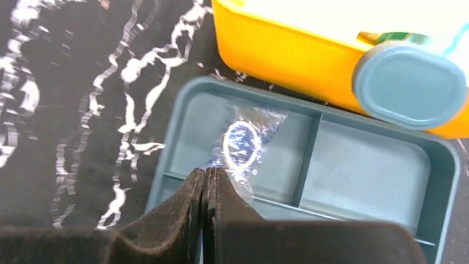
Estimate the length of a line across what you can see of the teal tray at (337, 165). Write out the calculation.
Real size ≈ 21.5 cm
Opposite edges: (166, 140), (451, 210)
Apparent size = √((451 - 166)² + (210 - 140)²) = 293 px
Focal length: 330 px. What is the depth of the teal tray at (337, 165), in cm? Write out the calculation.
Distance from the camera = focal length × real size / apparent size = 330 × 21.5 / 293 = 24.2 cm
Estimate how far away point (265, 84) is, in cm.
27.4
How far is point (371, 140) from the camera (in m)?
0.27
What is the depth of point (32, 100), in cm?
27.6
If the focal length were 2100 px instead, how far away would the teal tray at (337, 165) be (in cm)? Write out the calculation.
Distance from the camera = focal length × real size / apparent size = 2100 × 21.5 / 293 = 154.1 cm
